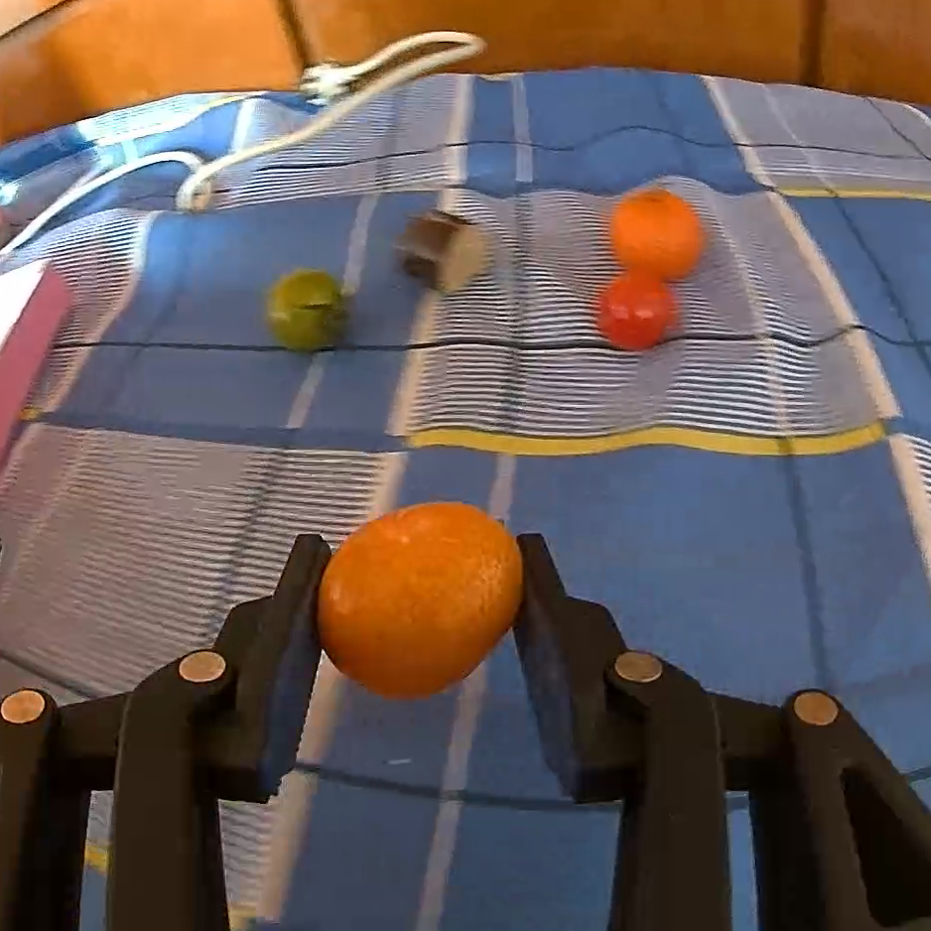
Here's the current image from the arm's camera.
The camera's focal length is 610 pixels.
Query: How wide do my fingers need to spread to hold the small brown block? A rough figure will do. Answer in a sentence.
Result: The estimated width of the small brown block is 4 cm.
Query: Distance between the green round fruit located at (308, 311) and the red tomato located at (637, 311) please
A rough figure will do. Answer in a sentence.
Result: The actual distance between the green round fruit and the red tomato is close to 12 cm.
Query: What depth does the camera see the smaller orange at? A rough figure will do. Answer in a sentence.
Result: From the lens, the smaller orange is about 22 cm away.
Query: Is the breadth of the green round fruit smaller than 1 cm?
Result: no
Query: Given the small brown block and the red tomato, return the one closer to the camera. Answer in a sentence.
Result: For the small brown block versus the red tomato, closer to the camera is the red tomato.
